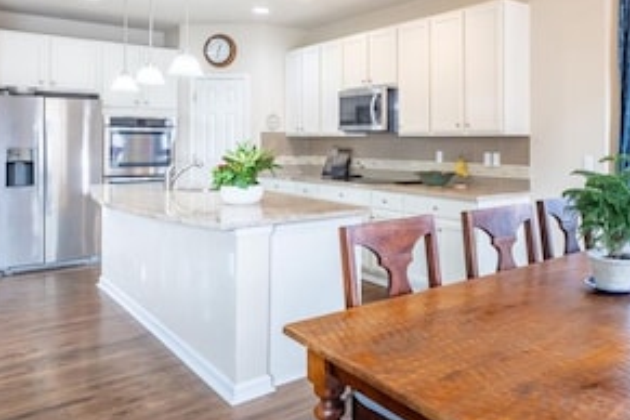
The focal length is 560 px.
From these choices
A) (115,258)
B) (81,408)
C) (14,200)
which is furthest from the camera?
(14,200)

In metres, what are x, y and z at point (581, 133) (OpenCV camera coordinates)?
(1.84, -0.52, 3.58)

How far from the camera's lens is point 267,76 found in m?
6.53

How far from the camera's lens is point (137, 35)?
6838 mm

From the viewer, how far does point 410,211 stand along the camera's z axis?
4.45 meters

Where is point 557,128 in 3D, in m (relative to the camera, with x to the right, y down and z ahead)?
(1.74, -0.58, 3.74)

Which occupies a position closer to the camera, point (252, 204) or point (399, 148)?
point (252, 204)

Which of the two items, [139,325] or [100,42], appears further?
[100,42]

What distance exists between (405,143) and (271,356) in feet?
9.46

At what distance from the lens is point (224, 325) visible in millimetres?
3099

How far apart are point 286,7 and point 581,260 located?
4.23 meters

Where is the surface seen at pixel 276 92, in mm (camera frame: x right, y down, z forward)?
(-396, -1384, 6592)

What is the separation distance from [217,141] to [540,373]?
18.6 ft

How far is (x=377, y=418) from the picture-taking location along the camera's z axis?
5.68 feet

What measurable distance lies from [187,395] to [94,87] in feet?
13.4

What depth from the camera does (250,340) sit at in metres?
3.02

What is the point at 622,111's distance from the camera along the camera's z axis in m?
3.37

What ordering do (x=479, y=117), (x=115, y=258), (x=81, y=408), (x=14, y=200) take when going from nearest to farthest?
1. (x=81, y=408)
2. (x=479, y=117)
3. (x=115, y=258)
4. (x=14, y=200)

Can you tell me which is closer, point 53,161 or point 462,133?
point 462,133

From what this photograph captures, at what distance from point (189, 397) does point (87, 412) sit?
436 millimetres

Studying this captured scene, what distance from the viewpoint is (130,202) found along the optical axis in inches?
152

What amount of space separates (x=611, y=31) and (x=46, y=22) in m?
5.71

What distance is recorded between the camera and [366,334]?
155 centimetres
